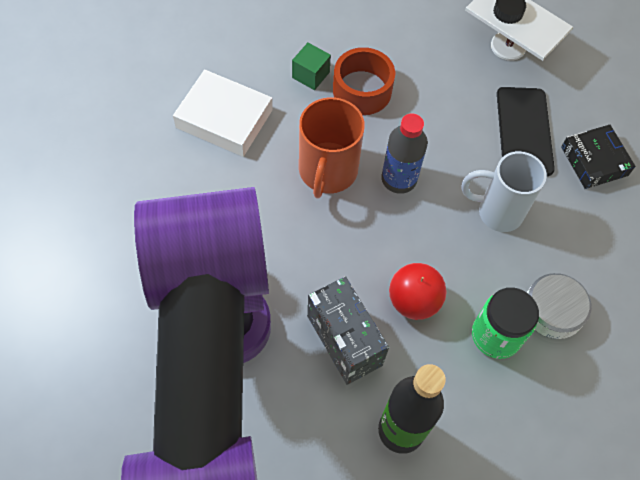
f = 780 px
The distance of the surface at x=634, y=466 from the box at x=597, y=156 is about 17.4 inches.
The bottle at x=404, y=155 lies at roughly 41.5 inches from the camera.
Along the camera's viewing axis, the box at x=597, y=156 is 45.2 inches out.
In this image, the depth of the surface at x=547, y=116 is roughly 47.4 inches.
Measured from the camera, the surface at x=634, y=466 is 38.6 inches away.
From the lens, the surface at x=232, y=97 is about 46.1 inches away.
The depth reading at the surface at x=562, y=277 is 41.5 inches.
